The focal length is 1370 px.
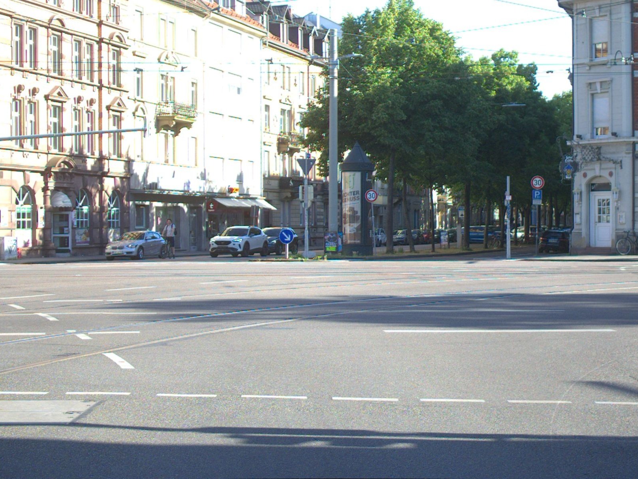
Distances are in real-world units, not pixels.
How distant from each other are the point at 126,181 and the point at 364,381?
6367cm

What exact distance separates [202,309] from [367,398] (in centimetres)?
956

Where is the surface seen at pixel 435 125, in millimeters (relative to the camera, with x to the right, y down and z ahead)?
(5840, -5683, 68514)

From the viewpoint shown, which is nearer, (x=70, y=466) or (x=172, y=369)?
(x=70, y=466)

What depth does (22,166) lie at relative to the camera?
63928 millimetres

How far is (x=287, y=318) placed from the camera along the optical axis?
1888 centimetres

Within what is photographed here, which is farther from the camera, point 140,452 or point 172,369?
point 172,369

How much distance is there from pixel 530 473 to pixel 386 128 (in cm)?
6004

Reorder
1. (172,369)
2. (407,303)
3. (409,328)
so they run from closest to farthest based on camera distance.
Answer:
(172,369), (409,328), (407,303)

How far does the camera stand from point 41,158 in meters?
66.3

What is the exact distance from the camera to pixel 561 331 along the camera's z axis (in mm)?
17246

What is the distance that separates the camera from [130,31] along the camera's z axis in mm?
74958

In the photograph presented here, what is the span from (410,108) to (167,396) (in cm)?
5635

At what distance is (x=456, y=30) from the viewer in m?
71.0

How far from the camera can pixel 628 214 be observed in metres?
57.7

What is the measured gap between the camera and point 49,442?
862cm

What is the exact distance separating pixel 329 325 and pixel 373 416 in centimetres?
763

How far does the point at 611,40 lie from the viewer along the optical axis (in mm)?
58679

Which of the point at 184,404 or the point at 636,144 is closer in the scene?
the point at 184,404

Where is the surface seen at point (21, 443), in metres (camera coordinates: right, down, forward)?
(-1.89, 1.28, 8.69)

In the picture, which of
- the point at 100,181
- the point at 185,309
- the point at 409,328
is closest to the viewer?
the point at 409,328

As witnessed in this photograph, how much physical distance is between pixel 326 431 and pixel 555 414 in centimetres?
194

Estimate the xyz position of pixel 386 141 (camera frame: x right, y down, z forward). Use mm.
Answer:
(3425, -4968, 69595)
